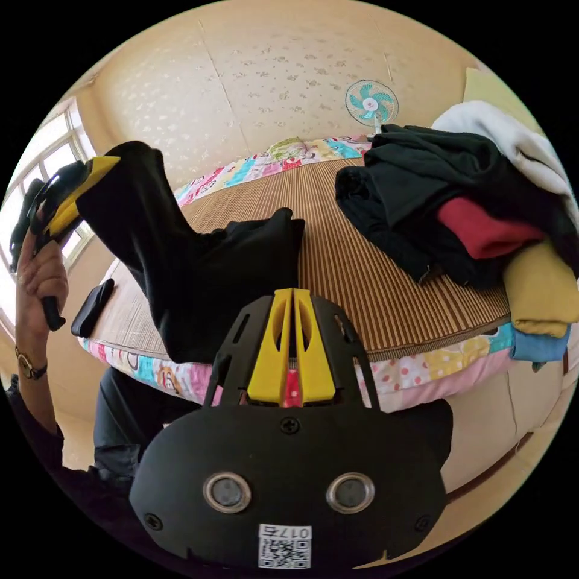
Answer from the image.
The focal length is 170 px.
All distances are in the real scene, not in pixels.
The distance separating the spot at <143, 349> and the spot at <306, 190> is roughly 69.5 cm.
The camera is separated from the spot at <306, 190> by 53.3 cm.
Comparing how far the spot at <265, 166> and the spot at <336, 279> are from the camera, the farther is the spot at <265, 166>.
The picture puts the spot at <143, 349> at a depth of 31.1 cm.
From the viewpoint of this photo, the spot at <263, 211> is 51.9 cm away.
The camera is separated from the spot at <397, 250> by 26.8 cm.
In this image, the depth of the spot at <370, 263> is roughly 29.4 cm.
